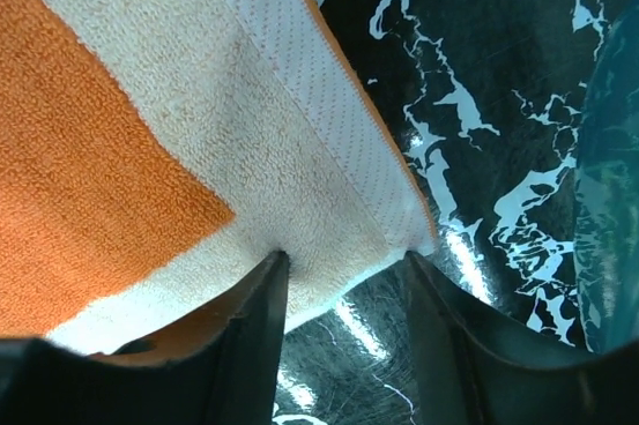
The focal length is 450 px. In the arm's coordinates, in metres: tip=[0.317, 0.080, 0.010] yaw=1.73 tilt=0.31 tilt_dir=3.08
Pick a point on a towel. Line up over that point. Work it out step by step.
Towel: at (179, 127)
Going straight down, the gripper lands at: (344, 263)
Error right in the picture ≈ -0.041 m
Error up in the picture ≈ 0.052 m
Picture right, in the arm's axes = (cos(yaw), sin(yaw)) = (cos(1.73), sin(1.73)) = (-0.159, 0.987)
Picture up, in the arm's axes = (-sin(yaw), cos(yaw)) = (-0.987, -0.159)
Move = error right × picture right + error up × picture up = -0.041 × (-0.159, 0.987) + 0.052 × (-0.987, -0.159) = (-0.045, -0.049) m
Goal = tip + move = (0.317, 0.080) + (-0.045, -0.049) = (0.272, 0.031) m
Distance to move = √((-0.045)² + (-0.049)²) = 0.067 m
Lined up to begin with (within 0.02 m)? 0.067 ≥ 0.02, so no
